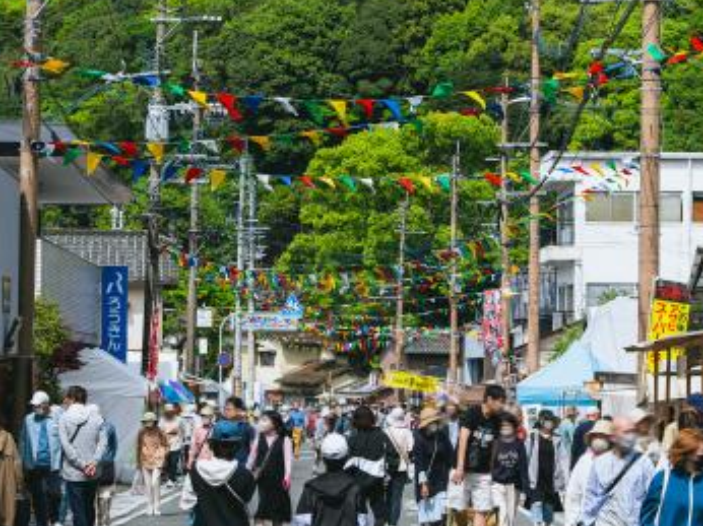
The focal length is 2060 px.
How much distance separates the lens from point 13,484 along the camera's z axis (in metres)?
24.6

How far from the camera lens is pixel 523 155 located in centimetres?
7378

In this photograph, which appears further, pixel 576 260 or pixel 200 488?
pixel 576 260

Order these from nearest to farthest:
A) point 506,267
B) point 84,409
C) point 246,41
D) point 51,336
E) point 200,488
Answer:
point 200,488
point 84,409
point 51,336
point 506,267
point 246,41

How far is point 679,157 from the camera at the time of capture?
68.2 m

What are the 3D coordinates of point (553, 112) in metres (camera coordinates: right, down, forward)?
(7.11, -5.29, 72.21)

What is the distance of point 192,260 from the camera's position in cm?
5318

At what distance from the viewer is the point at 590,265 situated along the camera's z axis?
75.7 metres

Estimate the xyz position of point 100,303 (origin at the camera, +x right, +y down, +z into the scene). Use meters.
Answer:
(-6.01, 0.97, 49.39)

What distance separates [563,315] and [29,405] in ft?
164

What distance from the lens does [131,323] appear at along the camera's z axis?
6689 centimetres

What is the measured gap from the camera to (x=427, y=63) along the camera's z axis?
7422cm

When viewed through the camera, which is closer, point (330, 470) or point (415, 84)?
point (330, 470)

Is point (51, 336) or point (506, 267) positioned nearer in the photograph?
point (51, 336)

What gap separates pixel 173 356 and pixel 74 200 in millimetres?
27004

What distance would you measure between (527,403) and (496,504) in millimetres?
17645

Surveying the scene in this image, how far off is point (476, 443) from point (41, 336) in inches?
642

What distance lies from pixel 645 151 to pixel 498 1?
43.5 m

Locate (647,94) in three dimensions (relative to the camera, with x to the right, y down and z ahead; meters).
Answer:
(4.00, -2.28, 27.76)

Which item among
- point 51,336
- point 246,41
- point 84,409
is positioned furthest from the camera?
point 246,41

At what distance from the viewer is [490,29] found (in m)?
71.2

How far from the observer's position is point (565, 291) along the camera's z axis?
255ft

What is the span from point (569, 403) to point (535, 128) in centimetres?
601
